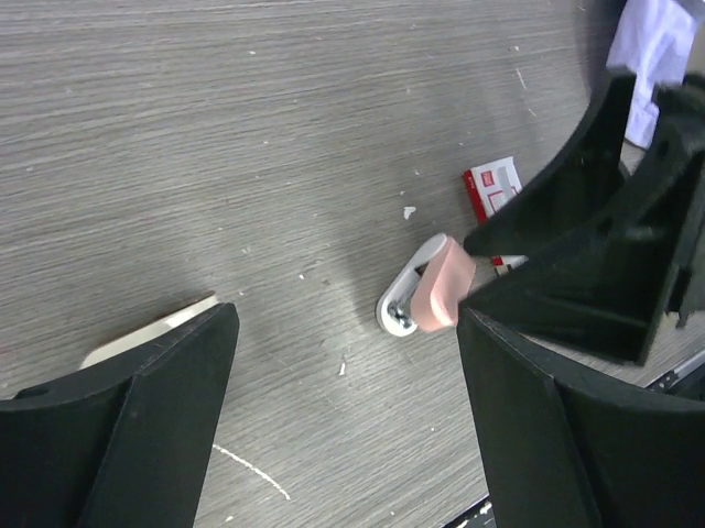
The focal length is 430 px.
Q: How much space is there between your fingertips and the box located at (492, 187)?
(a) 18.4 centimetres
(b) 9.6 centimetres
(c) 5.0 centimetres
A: (a)
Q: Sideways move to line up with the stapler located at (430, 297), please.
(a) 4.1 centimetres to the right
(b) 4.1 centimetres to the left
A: (a)
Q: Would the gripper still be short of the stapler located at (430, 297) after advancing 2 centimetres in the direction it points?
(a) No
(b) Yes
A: (b)
